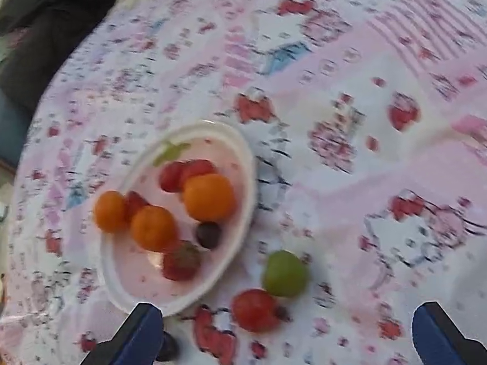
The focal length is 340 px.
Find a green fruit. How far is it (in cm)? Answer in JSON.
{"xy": [284, 279], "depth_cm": 22.3}
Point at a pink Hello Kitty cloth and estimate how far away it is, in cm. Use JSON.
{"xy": [485, 103], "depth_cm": 20.4}
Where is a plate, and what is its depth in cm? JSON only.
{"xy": [132, 279], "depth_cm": 31.5}
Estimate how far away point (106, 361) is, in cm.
7.6
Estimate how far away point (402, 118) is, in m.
0.239
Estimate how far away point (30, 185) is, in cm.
46.0
